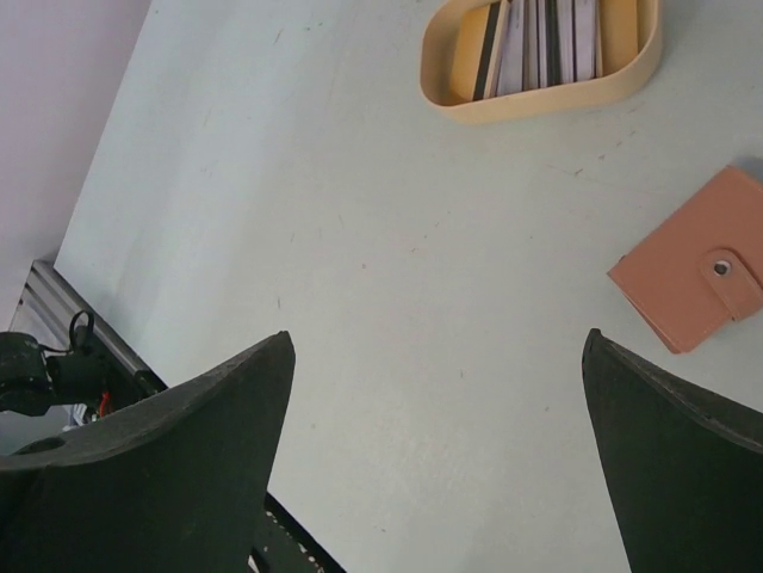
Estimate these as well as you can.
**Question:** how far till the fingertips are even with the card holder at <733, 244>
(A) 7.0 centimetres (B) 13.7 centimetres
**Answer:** B

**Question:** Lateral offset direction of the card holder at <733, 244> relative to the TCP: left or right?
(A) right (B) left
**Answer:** A

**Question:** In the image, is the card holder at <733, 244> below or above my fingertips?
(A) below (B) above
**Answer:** B

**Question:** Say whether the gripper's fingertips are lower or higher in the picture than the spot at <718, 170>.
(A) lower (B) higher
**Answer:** A

